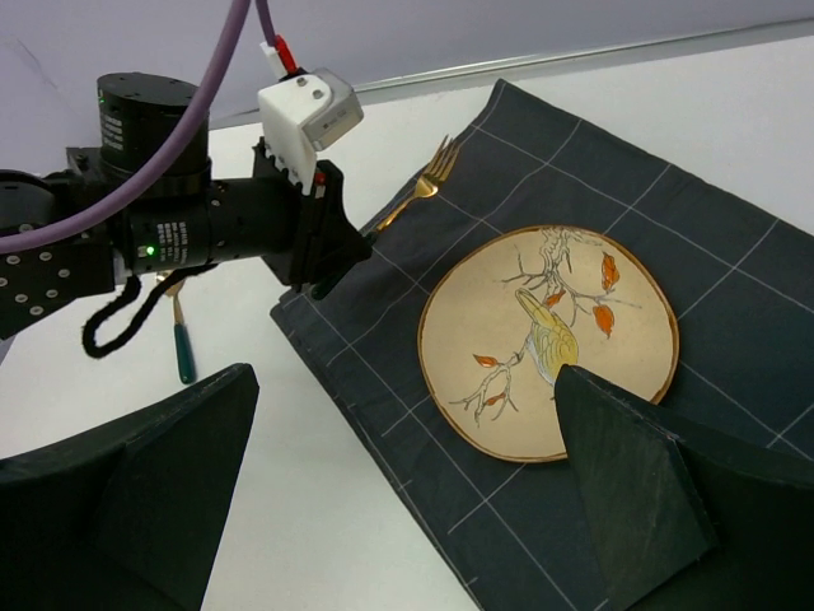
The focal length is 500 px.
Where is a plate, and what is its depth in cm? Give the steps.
Pixel: (547, 298)
Opposite edges: (436, 404), (650, 275)
Size in pixels = √((650 − 436)² + (404 − 275)²) = 250 px
Real size ≈ 19.4 cm
Distance = focal length × real size ÷ size in pixels = 500 × 19.4 ÷ 250 = 38.8 cm
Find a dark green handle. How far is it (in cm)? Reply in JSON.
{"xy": [182, 340], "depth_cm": 57.9}
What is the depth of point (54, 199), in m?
0.272
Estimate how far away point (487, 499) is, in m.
0.376
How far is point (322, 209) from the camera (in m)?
0.359
